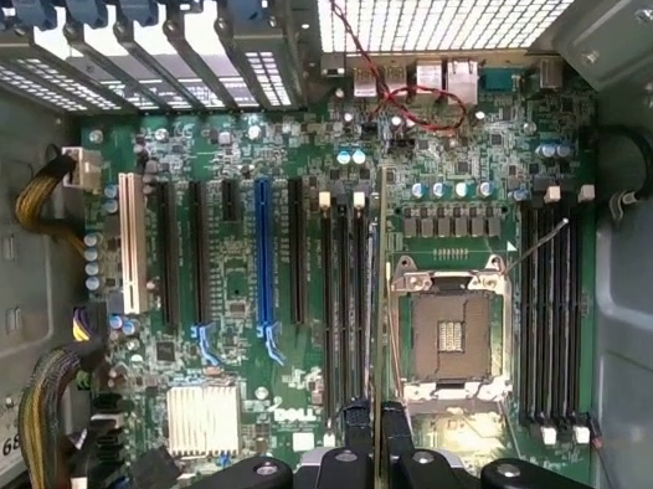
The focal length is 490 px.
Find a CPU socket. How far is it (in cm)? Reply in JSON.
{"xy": [451, 338], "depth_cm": 30.7}
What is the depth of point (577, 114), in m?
0.30
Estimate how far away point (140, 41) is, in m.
0.20
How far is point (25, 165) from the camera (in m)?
0.26
